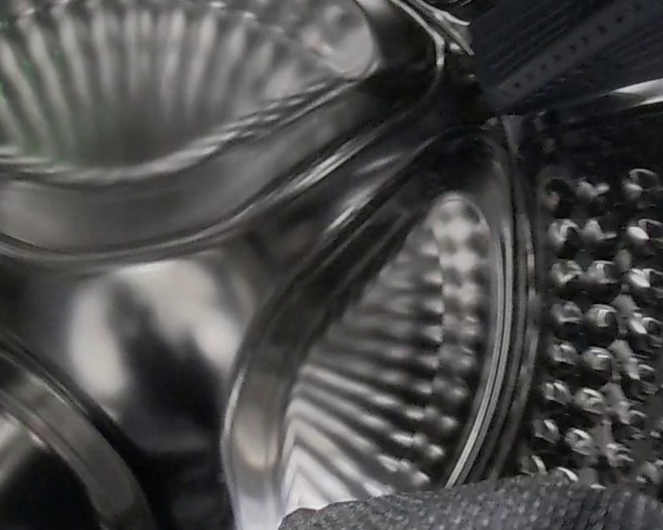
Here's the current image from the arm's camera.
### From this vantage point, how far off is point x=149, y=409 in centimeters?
It's roughly 16.6 cm from the lens.

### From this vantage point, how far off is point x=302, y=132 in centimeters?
It's roughly 21.2 cm from the lens.

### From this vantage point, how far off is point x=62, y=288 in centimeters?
It's roughly 16.7 cm from the lens.

